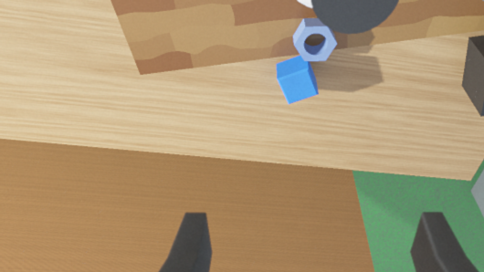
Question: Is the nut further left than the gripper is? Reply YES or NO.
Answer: NO

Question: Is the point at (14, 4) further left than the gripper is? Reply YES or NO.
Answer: YES

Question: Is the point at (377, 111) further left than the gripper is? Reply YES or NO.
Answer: NO

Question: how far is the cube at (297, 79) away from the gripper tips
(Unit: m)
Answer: 0.20 metres

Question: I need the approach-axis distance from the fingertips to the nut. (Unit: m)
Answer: 0.21 metres

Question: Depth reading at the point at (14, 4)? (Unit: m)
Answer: 0.29 metres

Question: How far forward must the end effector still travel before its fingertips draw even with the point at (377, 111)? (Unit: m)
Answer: 0.22 metres

